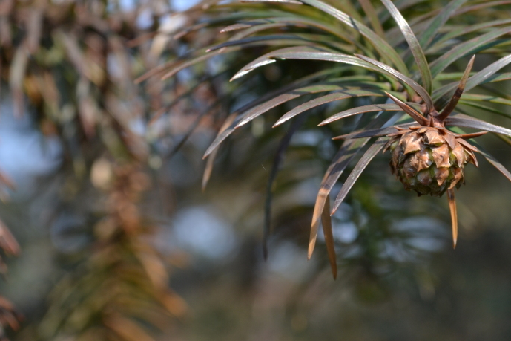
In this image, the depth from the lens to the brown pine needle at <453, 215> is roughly 15.8 cm.
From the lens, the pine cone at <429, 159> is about 14.6 cm away.
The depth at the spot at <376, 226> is 23.7 cm.
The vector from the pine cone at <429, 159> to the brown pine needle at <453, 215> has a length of 2.0 cm.
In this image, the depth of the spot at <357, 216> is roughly 23.6 cm.
